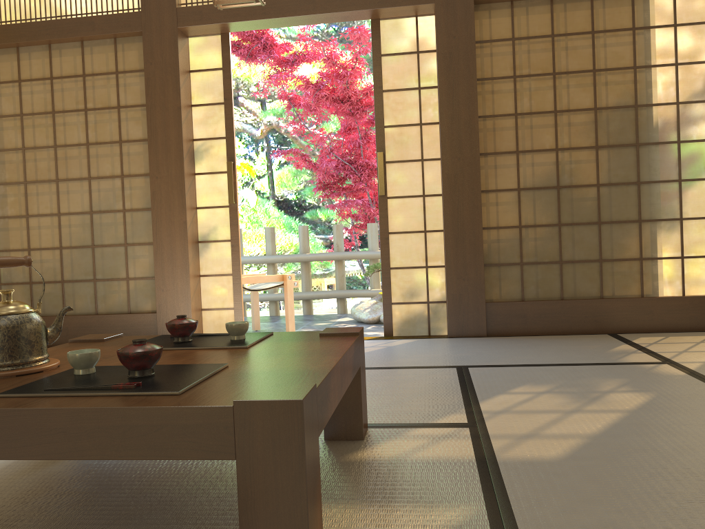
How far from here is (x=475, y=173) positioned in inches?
159

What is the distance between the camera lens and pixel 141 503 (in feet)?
5.03

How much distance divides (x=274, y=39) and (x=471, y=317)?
502cm

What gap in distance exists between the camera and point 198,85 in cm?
447

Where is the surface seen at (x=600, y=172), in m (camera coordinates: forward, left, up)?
(4.03, -1.63, 0.61)

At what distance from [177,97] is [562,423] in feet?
11.2

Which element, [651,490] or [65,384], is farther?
[651,490]

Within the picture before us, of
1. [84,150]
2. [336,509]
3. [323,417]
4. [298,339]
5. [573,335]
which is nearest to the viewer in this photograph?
[323,417]

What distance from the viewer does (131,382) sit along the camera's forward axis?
1287 millimetres

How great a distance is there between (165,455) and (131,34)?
4004 millimetres

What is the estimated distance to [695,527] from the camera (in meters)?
1.28

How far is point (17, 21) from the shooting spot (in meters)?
4.52

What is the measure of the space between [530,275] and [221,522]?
123 inches

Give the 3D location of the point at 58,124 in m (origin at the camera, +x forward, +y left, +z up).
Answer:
(4.50, 2.16, 1.03)

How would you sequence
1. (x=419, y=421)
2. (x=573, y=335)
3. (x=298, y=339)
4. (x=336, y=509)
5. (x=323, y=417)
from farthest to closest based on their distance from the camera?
(x=573, y=335) > (x=419, y=421) > (x=298, y=339) > (x=336, y=509) > (x=323, y=417)

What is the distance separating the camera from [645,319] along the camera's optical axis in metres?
3.97

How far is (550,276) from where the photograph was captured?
4087 millimetres

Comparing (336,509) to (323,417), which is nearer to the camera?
(323,417)

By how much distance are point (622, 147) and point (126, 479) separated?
142 inches

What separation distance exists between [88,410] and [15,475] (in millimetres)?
867

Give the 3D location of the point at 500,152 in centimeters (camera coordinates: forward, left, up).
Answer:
(410, -99, 75)

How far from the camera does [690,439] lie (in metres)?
1.83

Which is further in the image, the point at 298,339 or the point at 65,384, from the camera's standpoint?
the point at 298,339
